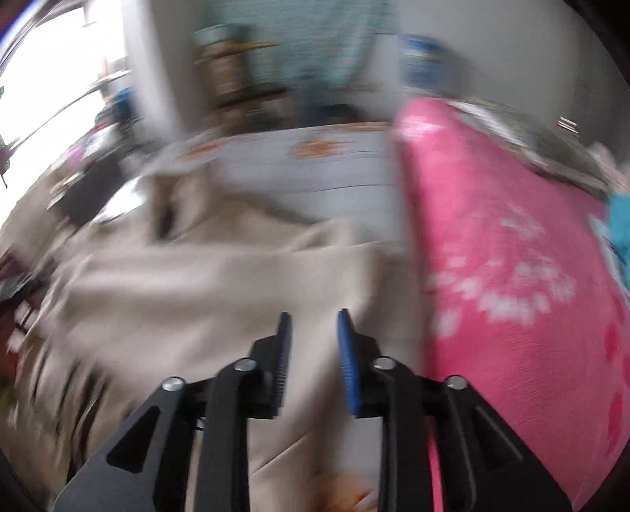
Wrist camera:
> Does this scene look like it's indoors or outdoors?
It looks like an indoor room, with a wall at the back and bright light coming in on the left.
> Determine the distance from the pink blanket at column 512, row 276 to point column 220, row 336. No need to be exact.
Somewhere around 25 centimetres.
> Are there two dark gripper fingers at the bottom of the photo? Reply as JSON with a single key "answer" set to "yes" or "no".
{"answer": "yes"}
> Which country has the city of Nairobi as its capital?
Kenya
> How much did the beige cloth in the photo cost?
The photo can't show what the beige cloth cost.
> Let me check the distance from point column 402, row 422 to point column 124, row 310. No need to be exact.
I'd say 26 centimetres.
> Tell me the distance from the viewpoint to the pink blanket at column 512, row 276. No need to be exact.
It's roughly 16 centimetres from the lens.
